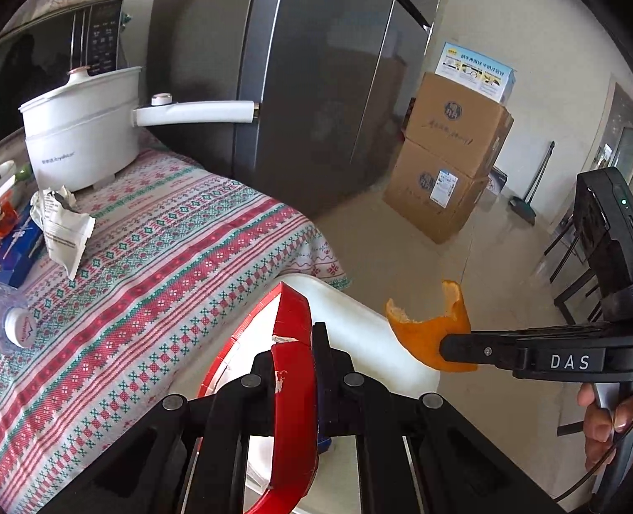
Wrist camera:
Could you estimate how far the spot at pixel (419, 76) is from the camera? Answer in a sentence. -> The camera is separated from the spot at pixel (419, 76) by 84.8 centimetres.
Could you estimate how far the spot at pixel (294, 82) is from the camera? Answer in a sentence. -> The camera is separated from the spot at pixel (294, 82) by 39.9 centimetres.
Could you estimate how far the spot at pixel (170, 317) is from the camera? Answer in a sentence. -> The camera is separated from the spot at pixel (170, 317) by 17.4 centimetres.
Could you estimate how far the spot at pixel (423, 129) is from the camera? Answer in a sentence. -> The camera is separated from the spot at pixel (423, 129) by 81.5 centimetres.
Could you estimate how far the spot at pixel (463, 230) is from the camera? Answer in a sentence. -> The camera is separated from the spot at pixel (463, 230) by 112.0 centimetres.
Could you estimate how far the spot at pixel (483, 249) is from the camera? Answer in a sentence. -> The camera is separated from the spot at pixel (483, 249) by 104.7 centimetres.
